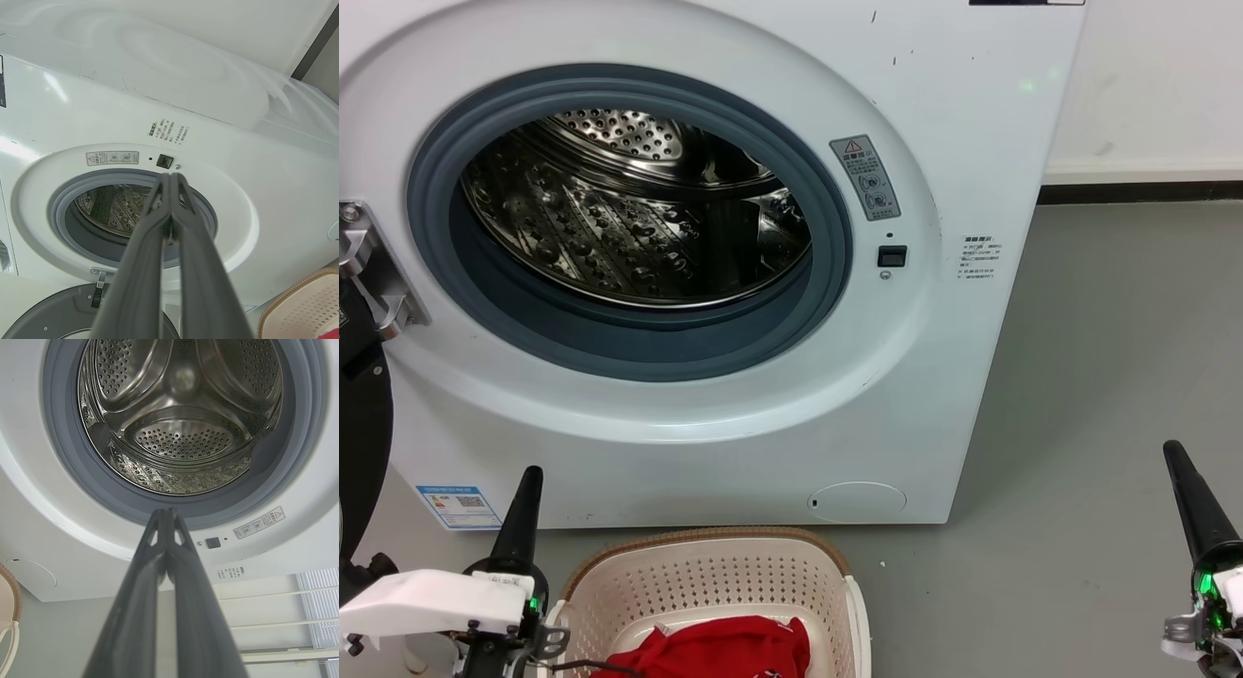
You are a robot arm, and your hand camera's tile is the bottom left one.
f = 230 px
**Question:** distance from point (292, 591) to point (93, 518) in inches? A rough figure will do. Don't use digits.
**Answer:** Eighty-eight inches.

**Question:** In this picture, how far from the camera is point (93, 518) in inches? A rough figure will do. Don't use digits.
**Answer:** Sixteen inches.

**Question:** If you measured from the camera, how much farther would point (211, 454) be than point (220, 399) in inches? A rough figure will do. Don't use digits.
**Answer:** Five inches.

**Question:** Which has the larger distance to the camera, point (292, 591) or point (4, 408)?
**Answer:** Point (292, 591).

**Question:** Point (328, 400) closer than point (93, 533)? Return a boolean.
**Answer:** True

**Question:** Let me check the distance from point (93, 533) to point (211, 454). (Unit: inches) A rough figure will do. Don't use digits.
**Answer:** Eighteen inches.

